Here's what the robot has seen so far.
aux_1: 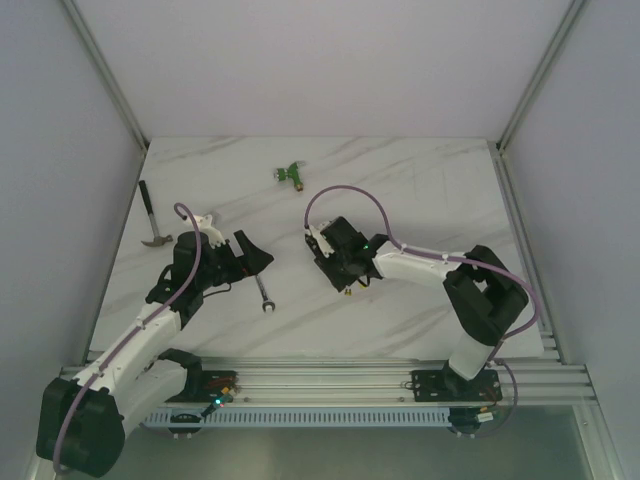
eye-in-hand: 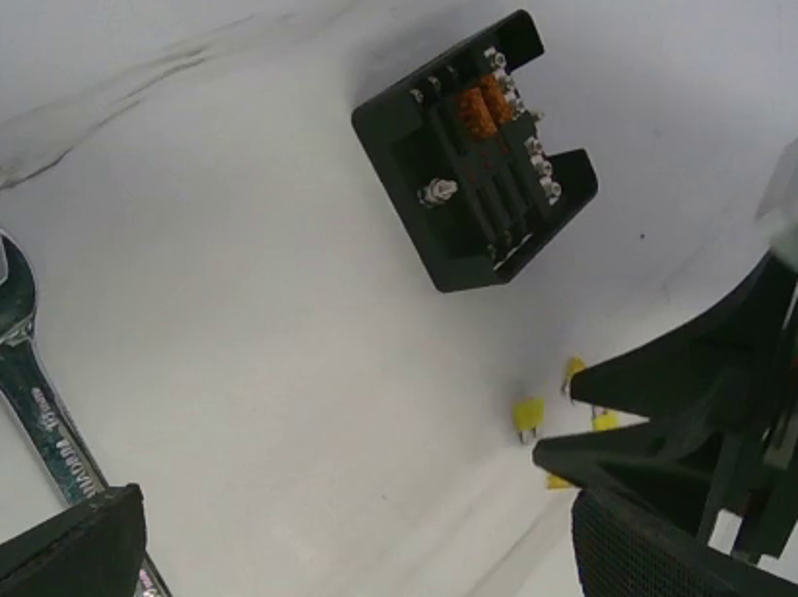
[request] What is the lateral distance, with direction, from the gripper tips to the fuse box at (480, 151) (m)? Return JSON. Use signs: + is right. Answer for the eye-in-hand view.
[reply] {"right_m": 0.055}
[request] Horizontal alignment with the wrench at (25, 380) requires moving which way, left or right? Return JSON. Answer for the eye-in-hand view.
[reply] {"result": "left"}
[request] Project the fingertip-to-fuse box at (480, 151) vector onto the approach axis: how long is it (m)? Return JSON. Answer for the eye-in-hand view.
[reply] {"result_m": 0.186}
